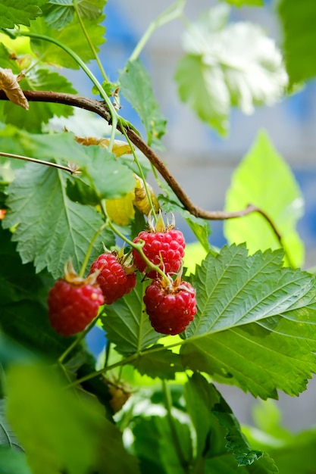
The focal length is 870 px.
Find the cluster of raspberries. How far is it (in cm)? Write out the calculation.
Pixel: (122, 279)
Edge pixels: (49, 305), (179, 273)
Apparent span = sqrt((179 - 49)**2 + (305 - 273)**2) = 134 px
Actual span ~ 4.7 cm
Distance = focal length * actual span / apparent span = 870 * 4.7 / 134 = 30.5 cm
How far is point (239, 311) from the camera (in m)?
0.352
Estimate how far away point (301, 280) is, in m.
0.348
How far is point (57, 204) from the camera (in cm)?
38.8
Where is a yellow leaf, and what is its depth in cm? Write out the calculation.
Pixel: (104, 145)
Edge pixels: (76, 138), (131, 150)
Apparent span = sqrt((131 - 76)**2 + (150 - 138)**2) = 56 px
Actual span ~ 2.3 cm
Distance = focal length * actual span / apparent span = 870 * 2.3 / 56 = 35.7 cm
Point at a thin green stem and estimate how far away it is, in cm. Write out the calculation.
Pixel: (87, 73)
Edge pixels: (25, 31), (116, 128)
Apparent span = sqrt((116 - 25)**2 + (128 - 31)**2) = 133 px
Actual span ~ 5.1 cm
Distance = focal length * actual span / apparent span = 870 * 5.1 / 133 = 33.4 cm
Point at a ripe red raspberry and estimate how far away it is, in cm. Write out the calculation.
Pixel: (160, 249)
Edge pixels: (147, 275), (173, 226)
Apparent span = sqrt((173 - 147)**2 + (275 - 226)**2) = 55 px
Actual span ~ 2.0 cm
Distance = focal length * actual span / apparent span = 870 * 2.0 / 55 = 31.6 cm
